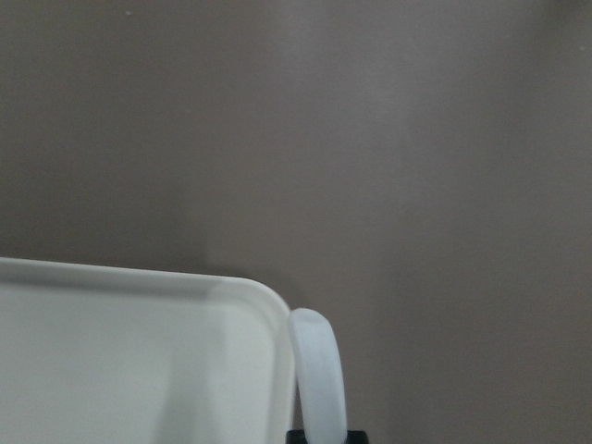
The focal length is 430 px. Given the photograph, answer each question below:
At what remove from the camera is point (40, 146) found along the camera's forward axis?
0.764ft

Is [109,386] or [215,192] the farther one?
[215,192]

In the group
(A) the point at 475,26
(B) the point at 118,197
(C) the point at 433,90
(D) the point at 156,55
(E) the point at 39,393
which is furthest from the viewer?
(A) the point at 475,26

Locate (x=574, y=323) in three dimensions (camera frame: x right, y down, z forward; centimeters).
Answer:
(18.4, 6.5, 28.2)

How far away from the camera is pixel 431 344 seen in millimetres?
254

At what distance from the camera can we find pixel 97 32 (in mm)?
260

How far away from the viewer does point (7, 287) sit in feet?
0.684

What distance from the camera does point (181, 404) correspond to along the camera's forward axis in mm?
212

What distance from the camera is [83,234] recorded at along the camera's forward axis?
22.6cm

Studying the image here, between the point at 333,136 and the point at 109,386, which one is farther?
the point at 333,136

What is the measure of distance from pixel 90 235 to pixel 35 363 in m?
0.066

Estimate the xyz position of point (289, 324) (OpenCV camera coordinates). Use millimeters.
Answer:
(-3, 44, 190)

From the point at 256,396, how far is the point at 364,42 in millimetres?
244

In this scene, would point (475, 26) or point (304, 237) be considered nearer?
point (304, 237)

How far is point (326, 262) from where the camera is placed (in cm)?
25.3

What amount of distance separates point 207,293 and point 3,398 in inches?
4.03

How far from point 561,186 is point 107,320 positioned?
0.312m

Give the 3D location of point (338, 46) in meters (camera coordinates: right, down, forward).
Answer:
(0.029, -0.124, 0.299)

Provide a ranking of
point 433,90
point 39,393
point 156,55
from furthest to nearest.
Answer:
1. point 433,90
2. point 156,55
3. point 39,393

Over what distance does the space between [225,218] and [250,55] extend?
11.3 cm

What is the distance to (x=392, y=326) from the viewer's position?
0.252 metres

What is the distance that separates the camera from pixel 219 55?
0.275 m

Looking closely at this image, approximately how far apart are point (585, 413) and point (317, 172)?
0.738ft
